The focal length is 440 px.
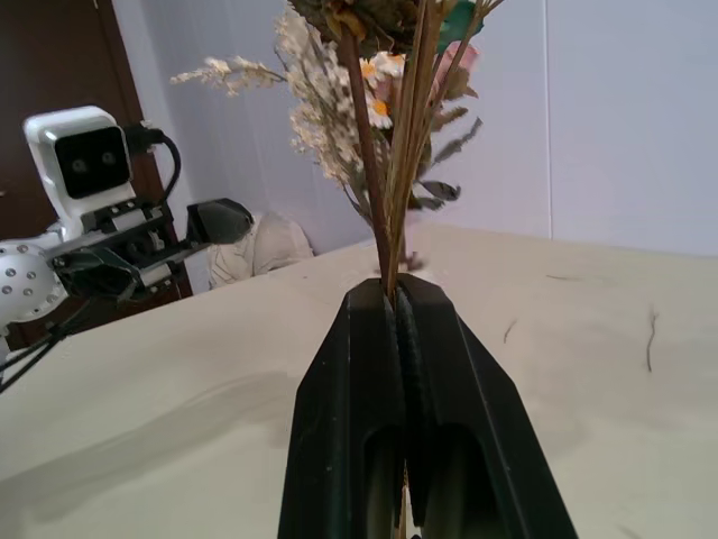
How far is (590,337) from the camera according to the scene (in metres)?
0.403

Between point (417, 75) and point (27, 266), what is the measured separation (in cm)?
31.1

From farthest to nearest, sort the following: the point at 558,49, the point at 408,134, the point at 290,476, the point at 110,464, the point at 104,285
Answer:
the point at 558,49 > the point at 110,464 > the point at 104,285 > the point at 408,134 > the point at 290,476

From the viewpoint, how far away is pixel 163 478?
327mm

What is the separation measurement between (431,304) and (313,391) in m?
0.026

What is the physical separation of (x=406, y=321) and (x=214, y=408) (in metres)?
0.370

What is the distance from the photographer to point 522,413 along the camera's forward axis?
0.205 feet

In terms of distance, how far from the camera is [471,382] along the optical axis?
2.54 inches

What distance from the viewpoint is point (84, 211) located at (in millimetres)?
266

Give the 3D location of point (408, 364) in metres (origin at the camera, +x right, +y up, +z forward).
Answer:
(0.009, -0.015, 0.071)

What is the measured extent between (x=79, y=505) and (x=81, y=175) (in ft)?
0.778

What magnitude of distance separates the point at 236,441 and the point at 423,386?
0.330 metres

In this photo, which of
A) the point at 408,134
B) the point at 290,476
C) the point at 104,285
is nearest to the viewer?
the point at 290,476

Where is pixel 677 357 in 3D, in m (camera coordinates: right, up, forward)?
(0.264, -0.071, 0.355)

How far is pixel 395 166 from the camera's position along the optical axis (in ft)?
0.296

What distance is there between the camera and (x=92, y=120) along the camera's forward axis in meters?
0.259

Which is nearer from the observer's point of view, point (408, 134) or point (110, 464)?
point (408, 134)

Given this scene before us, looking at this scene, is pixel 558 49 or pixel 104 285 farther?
pixel 558 49

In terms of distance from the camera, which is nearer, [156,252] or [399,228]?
[399,228]

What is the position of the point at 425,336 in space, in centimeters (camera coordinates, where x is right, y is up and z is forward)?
(1.2, -1.1, 7.1)

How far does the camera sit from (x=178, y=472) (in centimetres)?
33.1

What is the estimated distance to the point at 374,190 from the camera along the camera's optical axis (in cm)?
9.0
